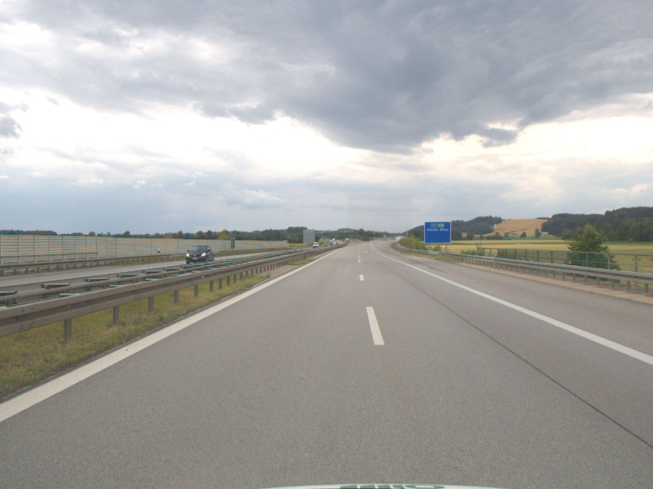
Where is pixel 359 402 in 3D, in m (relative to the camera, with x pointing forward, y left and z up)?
(6.43, -0.32, -1.47)

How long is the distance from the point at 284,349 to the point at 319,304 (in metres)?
7.16

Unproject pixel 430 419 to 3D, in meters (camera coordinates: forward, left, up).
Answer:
(5.75, -0.91, -1.47)

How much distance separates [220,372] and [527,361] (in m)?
4.04

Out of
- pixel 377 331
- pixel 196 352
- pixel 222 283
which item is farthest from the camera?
pixel 222 283

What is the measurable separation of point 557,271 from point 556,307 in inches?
456

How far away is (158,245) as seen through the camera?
229ft

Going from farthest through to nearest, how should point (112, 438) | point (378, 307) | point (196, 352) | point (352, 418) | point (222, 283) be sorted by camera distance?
1. point (222, 283)
2. point (378, 307)
3. point (196, 352)
4. point (352, 418)
5. point (112, 438)

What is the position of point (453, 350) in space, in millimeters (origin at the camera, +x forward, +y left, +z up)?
(9557, -1851, -1482)

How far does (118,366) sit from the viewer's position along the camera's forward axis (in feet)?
26.8

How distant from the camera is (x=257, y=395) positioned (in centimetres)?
672

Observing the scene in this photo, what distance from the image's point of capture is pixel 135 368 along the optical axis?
811cm

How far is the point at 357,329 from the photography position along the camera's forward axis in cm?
1193

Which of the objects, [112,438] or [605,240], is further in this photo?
[605,240]

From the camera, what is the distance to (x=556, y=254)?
31.8 metres

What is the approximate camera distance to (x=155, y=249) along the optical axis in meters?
68.9

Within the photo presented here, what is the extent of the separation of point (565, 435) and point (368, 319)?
8.01 m

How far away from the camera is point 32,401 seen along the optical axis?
21.2ft

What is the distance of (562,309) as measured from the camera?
1609 cm

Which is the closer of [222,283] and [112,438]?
[112,438]

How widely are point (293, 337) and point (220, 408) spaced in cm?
469

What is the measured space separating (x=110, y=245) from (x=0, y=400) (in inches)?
1973
